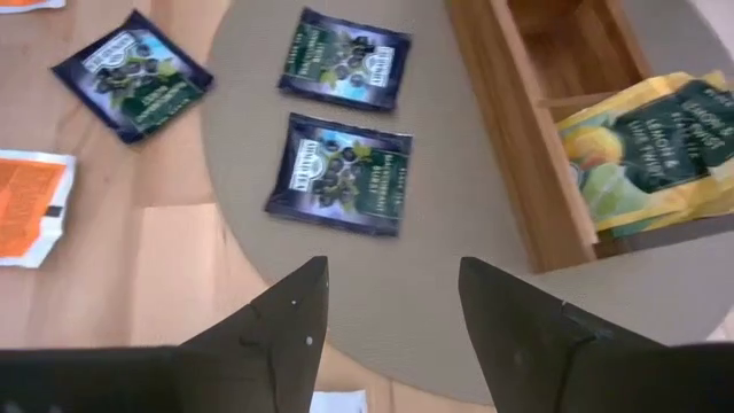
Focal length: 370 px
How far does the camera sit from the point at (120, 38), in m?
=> Depth: 0.230 metres.
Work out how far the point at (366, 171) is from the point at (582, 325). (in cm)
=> Straight line: 16.5 centimetres.
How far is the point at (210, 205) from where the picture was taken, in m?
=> Approximately 0.211 metres.
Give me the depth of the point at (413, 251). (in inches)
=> About 8.4 inches from the camera.
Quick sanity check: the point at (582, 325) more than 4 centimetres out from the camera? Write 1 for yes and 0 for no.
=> 1
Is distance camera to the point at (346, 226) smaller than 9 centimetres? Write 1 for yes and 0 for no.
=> 0
